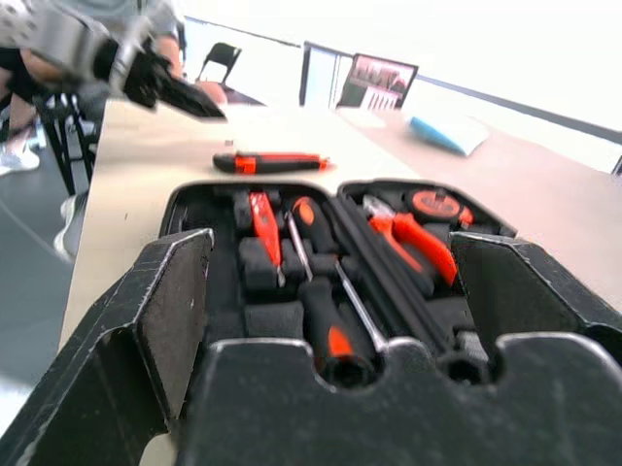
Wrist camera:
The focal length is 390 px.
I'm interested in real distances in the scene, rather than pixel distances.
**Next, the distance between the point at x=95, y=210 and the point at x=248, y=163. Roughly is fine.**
7 in

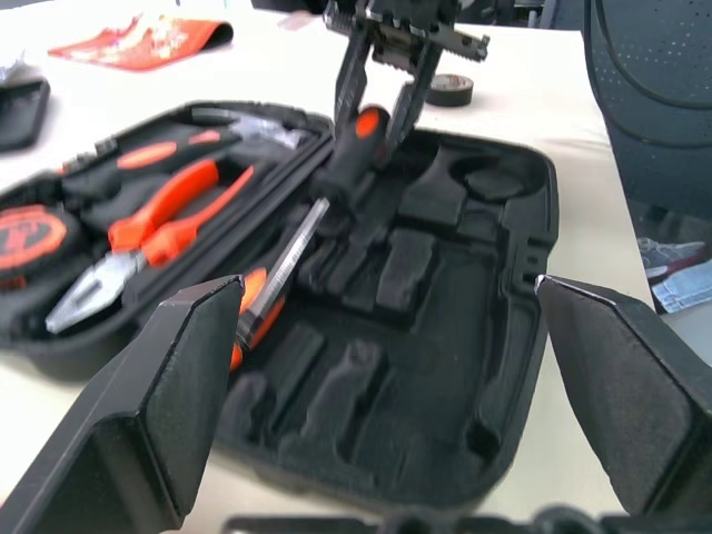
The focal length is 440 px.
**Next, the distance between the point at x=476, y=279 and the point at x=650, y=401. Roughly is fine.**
6 in

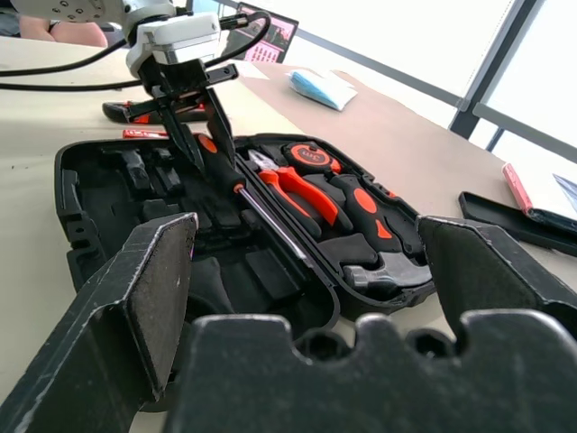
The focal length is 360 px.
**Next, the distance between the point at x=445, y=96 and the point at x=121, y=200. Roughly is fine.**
36 in

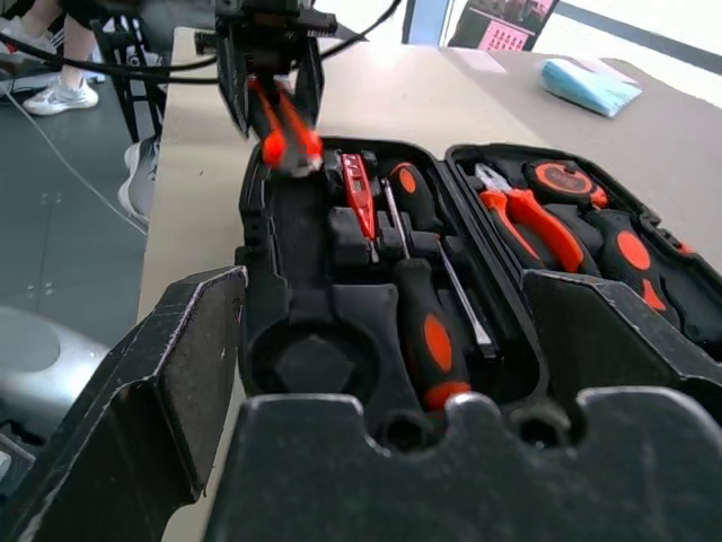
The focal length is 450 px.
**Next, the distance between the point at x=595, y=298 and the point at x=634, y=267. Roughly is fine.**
9 in

